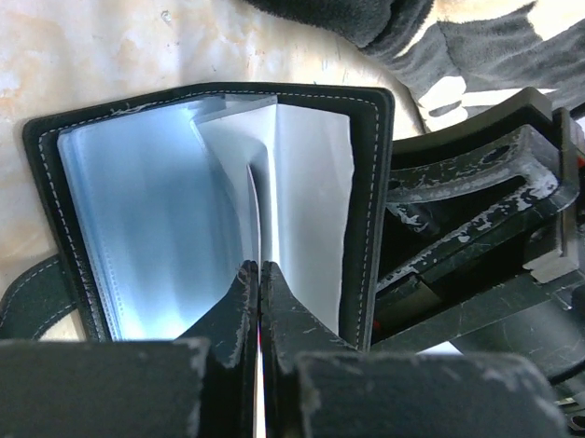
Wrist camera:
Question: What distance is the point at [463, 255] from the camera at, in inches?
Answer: Depth: 4.9 in.

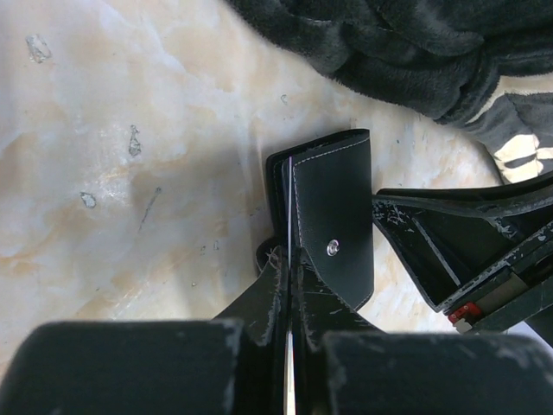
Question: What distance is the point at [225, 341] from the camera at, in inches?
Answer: Depth: 1.3 in.

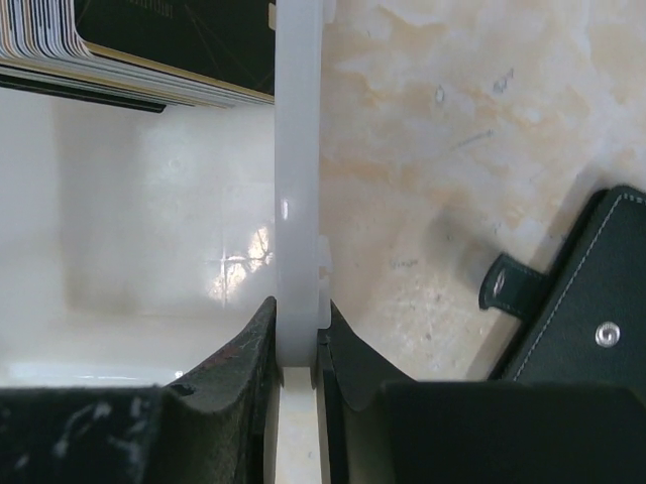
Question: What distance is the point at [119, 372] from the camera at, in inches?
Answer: Depth: 7.5 in.

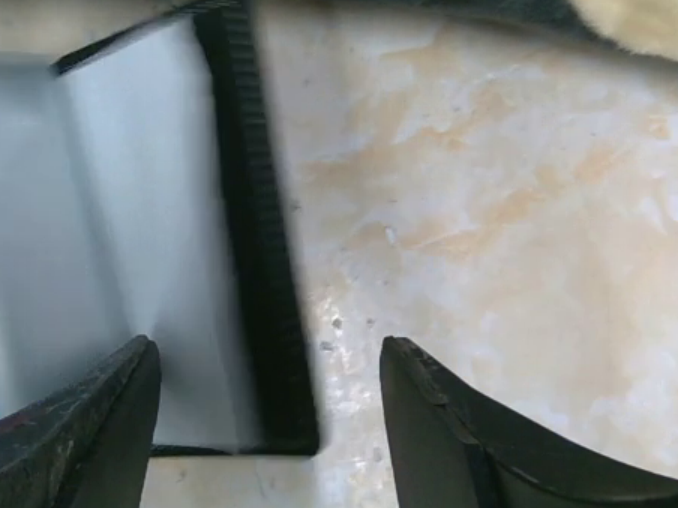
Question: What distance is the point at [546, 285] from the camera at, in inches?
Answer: Depth: 8.4 in.

